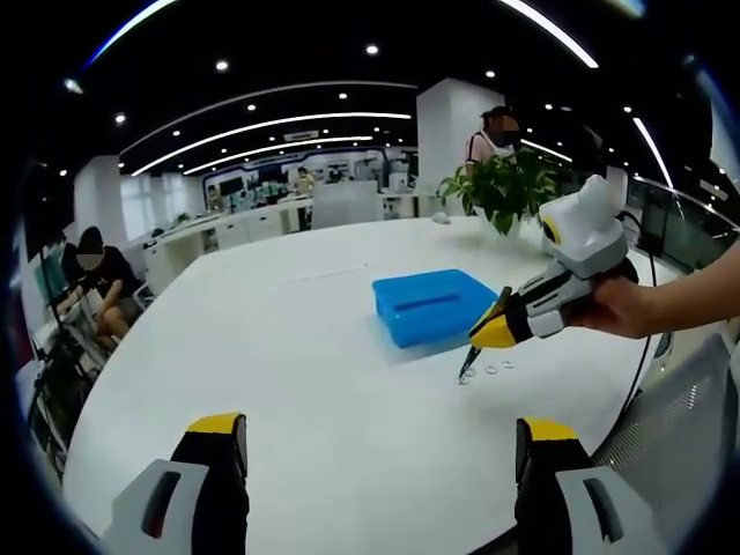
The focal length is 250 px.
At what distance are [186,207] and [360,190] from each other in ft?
16.143

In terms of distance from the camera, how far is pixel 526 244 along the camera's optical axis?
0.774 m

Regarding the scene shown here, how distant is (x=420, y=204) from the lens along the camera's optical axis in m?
3.045

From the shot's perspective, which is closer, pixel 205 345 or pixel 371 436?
pixel 371 436

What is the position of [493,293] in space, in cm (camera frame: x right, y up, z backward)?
(17.3, 0.9, -35.4)

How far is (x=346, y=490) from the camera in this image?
16.3cm

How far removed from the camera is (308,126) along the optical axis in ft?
12.059

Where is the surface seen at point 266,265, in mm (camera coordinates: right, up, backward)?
(-350, 102, -677)

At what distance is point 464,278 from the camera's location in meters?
0.420

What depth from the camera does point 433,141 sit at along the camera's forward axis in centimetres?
249.7

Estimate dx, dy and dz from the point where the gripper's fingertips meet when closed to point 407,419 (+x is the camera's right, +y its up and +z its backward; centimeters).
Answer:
(2.3, -6.6, -11.6)

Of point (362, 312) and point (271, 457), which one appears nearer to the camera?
point (271, 457)

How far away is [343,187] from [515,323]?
1.529m

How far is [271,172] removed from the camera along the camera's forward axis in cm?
388.7

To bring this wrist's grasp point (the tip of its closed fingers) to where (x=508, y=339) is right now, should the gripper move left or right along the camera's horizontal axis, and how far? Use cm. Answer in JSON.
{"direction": "right", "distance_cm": 11.6}

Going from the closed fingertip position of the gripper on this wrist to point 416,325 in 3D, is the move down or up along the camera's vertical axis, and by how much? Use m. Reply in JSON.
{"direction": "up", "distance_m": 0.024}

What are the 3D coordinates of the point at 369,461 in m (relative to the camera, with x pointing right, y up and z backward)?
(-0.012, -0.150, -0.190)

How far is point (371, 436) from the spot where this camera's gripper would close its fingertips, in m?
0.127

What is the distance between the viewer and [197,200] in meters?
4.109

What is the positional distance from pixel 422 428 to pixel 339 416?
8.8 centimetres

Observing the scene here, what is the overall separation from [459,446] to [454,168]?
2.711 meters

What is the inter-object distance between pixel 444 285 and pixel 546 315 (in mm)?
267

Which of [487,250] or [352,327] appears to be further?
[487,250]

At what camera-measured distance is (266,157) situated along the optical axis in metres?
4.053

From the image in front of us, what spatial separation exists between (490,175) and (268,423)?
30.08 inches

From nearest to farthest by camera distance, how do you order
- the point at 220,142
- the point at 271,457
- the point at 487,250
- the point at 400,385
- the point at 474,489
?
the point at 474,489, the point at 271,457, the point at 400,385, the point at 487,250, the point at 220,142

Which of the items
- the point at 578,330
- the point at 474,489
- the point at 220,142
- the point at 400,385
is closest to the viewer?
the point at 474,489
